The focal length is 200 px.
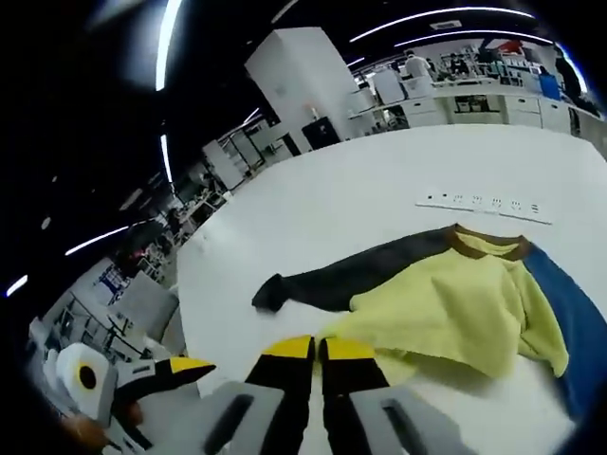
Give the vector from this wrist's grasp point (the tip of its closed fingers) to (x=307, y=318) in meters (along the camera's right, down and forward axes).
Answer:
(-0.020, 0.066, 0.176)

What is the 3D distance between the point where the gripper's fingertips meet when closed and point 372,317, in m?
0.106

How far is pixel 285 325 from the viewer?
315 millimetres

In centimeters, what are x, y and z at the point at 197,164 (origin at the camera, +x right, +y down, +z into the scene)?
(-335.5, -228.5, 479.1)

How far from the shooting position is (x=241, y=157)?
5429 mm

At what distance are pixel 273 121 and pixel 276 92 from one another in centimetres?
65.2

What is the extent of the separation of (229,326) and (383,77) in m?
2.442

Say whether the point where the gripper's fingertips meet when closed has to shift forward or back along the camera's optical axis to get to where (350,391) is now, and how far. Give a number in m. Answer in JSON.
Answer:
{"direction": "back", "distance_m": 0.067}

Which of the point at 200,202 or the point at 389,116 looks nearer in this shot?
the point at 389,116

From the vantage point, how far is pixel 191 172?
473.8 cm

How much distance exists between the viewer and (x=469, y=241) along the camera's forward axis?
0.757 feet

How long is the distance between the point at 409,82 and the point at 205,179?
5468 millimetres

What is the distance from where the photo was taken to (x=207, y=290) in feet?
1.871

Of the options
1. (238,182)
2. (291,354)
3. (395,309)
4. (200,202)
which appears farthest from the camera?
(238,182)

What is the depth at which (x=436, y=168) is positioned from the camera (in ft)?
1.363

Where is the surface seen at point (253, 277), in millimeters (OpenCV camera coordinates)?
(-149, 86, 480)

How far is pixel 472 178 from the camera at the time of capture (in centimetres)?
31.8

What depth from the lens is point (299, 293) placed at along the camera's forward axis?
0.336 m

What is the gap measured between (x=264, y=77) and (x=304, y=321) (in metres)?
3.521

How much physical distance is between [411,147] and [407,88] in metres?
1.697

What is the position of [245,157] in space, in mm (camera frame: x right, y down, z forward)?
(-2035, -2548, 5351)

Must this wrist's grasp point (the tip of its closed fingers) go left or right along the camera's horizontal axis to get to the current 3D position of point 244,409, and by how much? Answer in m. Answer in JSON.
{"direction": "left", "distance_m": 0.033}

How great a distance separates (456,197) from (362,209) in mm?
216

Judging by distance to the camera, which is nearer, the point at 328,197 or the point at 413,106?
the point at 328,197

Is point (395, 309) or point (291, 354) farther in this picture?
point (395, 309)

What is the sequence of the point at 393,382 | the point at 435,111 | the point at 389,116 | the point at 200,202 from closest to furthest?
the point at 393,382
the point at 435,111
the point at 389,116
the point at 200,202

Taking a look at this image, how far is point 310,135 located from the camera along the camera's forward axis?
8.136 ft
